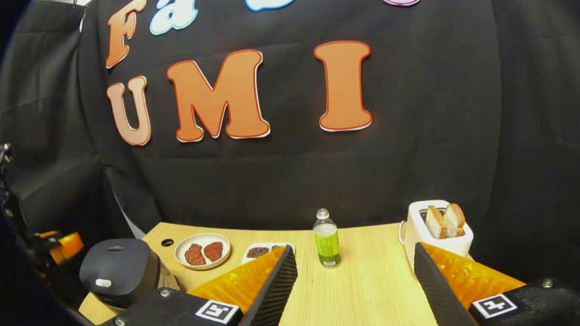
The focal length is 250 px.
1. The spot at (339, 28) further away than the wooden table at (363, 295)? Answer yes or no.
yes
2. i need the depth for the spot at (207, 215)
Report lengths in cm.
98 centimetres
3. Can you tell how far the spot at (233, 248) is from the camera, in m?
0.79 metres
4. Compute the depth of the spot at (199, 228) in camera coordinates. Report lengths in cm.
97 centimetres
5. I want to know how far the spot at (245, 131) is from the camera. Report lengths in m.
0.82 metres
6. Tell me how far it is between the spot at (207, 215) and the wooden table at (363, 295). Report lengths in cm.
72 centimetres
